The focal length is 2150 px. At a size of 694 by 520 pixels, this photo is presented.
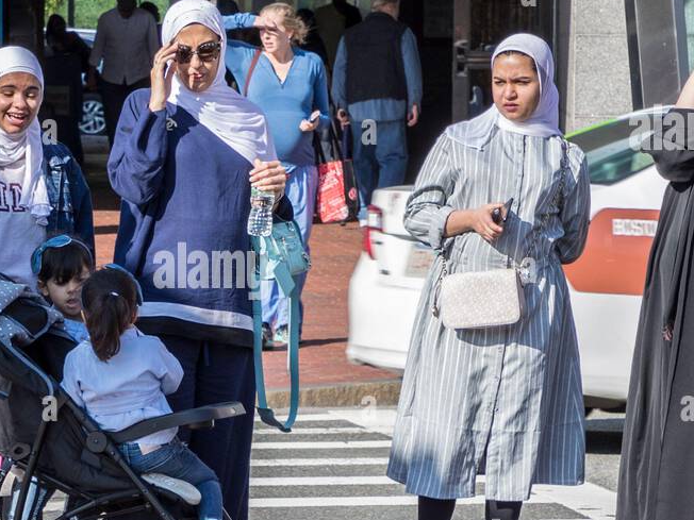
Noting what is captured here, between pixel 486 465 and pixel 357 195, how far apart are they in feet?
37.5

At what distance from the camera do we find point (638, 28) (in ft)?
54.2

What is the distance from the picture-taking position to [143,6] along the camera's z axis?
22.7 meters

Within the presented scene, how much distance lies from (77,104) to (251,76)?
39.6ft

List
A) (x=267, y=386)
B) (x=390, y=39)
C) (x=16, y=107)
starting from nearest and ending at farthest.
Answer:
(x=16, y=107) < (x=267, y=386) < (x=390, y=39)

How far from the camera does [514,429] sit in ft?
23.6

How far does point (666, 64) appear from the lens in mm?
16404

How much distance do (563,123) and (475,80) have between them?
22.7ft

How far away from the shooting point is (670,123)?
729cm

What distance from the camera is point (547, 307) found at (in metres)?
7.26

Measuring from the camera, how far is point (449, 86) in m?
29.7

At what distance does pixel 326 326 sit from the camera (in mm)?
14662

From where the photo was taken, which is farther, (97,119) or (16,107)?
(97,119)

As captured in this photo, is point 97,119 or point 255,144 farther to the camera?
point 97,119

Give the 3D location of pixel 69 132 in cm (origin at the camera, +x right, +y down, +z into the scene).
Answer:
(-298, -138, 2309)

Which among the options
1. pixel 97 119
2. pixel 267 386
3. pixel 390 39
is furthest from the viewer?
pixel 97 119

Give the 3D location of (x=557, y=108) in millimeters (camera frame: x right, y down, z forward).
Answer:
(711, -512, 7382)

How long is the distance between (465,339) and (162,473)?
49.8 inches

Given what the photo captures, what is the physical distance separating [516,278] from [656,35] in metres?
9.65

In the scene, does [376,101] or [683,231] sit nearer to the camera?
[683,231]

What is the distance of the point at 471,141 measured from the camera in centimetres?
730

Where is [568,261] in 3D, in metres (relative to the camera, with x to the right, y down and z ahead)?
(0.76, 0.00, 7.43)

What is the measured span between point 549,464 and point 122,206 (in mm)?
1676
